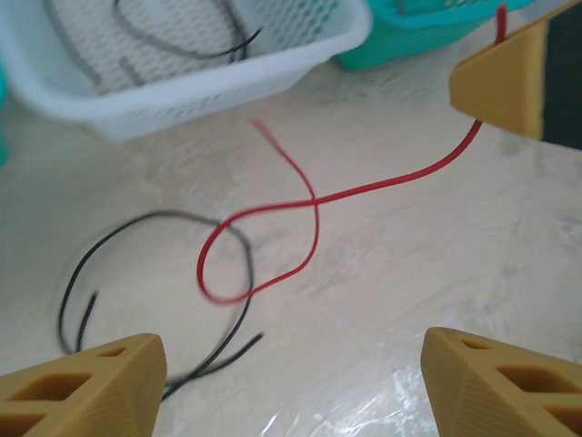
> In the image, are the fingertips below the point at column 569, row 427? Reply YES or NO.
NO
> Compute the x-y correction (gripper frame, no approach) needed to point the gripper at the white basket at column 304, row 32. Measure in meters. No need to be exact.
right 0.01m / up 0.08m
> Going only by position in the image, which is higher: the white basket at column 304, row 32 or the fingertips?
the white basket at column 304, row 32
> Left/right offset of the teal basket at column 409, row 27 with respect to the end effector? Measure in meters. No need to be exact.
right 0.10m
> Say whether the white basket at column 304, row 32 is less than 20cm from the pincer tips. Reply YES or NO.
NO
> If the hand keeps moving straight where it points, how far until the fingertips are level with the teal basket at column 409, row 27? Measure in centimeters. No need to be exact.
27cm
